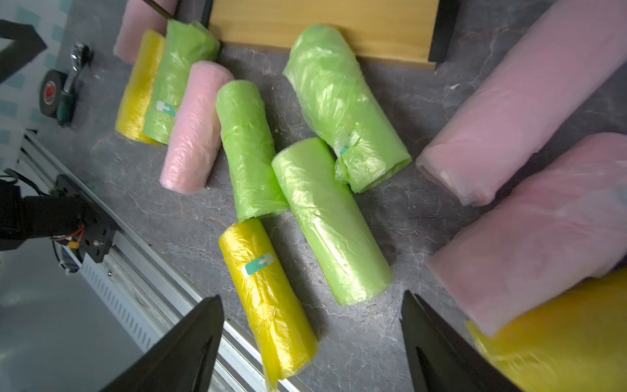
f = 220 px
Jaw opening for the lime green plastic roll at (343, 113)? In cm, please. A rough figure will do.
Maybe 6 centimeters.

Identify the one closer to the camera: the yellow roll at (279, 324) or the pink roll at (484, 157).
The pink roll is the nearer one.

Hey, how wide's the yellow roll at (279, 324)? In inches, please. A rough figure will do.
My estimate is 2 inches.

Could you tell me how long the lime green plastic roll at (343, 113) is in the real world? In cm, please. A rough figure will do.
My estimate is 14 centimeters.

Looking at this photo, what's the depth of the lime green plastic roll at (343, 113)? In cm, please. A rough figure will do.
Its depth is about 19 centimeters.

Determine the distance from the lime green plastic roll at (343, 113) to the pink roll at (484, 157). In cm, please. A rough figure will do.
Approximately 10 centimeters.

